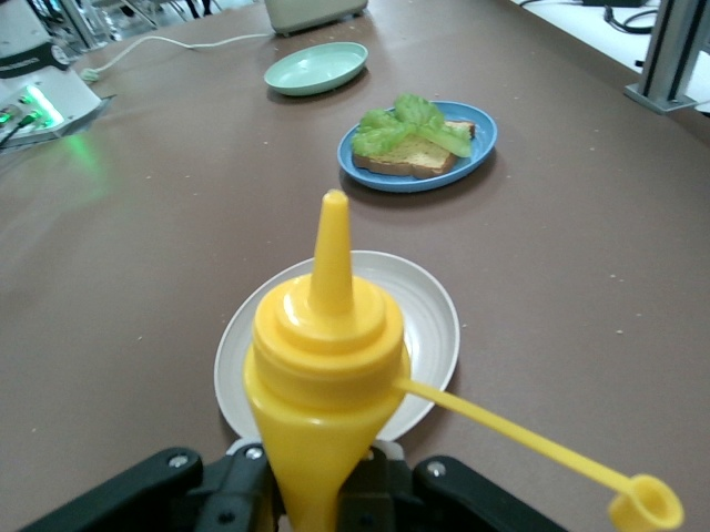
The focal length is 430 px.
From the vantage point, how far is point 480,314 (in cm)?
36.4

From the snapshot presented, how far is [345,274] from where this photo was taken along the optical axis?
9.9cm

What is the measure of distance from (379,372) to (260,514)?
1.53 inches

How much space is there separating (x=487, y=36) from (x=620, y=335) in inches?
27.35

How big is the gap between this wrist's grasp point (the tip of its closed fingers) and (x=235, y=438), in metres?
0.196

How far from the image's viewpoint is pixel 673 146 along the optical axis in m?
0.471

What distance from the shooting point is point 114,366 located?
40.4 cm

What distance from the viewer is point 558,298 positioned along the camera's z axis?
1.176 feet

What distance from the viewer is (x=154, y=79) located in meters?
1.046

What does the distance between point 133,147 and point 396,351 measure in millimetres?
819

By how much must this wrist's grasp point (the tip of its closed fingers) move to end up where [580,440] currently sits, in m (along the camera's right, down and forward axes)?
(0.156, 0.053, 0.113)

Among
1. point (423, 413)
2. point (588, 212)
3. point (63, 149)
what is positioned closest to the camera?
point (423, 413)

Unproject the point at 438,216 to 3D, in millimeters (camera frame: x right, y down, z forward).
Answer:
(88, -56, 465)

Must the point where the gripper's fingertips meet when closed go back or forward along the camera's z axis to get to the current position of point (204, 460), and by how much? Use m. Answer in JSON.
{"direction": "forward", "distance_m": 0.155}

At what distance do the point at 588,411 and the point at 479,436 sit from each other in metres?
0.075

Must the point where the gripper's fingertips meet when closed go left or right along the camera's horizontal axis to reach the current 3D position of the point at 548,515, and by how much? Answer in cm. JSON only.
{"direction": "right", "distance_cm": 12.3}

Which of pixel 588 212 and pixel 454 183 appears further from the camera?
pixel 454 183

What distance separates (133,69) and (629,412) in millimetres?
1335

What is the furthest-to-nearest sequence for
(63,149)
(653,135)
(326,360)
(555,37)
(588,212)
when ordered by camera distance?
(63,149)
(555,37)
(653,135)
(588,212)
(326,360)

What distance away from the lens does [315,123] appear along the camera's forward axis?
68.9 centimetres

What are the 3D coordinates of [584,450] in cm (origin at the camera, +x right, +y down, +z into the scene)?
(14.5, 11.7, 27.2)

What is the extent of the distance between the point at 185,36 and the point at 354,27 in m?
0.600

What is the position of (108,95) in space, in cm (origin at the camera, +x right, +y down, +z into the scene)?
(-60.7, -41.9, 103.3)

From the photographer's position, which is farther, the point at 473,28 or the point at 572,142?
the point at 473,28

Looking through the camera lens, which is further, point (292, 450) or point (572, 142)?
point (572, 142)

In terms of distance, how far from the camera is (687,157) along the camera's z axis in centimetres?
45.3

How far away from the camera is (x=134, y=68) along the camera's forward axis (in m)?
1.159
